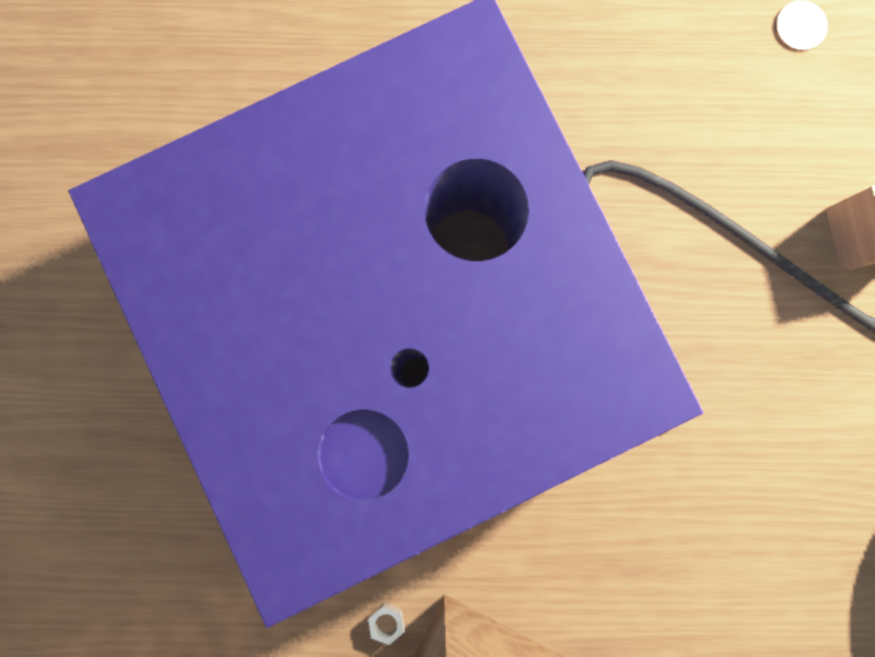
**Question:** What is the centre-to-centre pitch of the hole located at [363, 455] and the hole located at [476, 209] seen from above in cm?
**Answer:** 8.6

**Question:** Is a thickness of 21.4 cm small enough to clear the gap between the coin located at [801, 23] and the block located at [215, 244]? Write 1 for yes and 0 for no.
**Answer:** 0

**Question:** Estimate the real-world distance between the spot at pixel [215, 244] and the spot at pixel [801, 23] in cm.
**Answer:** 25.9

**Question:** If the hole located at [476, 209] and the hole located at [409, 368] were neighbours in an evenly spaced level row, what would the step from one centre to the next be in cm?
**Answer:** 5.5

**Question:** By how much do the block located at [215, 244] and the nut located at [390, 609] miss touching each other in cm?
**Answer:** 2.4

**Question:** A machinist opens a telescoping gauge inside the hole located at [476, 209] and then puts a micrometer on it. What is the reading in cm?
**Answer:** 3.4

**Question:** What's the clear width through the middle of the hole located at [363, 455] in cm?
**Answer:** 2.8

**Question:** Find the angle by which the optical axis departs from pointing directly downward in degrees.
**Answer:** 4

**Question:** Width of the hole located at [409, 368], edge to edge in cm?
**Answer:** 1.3

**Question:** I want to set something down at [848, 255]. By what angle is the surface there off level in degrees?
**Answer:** 90

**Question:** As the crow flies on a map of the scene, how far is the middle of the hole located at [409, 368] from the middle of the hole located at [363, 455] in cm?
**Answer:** 3.1

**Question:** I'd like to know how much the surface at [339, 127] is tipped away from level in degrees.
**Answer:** 0

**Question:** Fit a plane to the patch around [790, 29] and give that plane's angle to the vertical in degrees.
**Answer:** 90

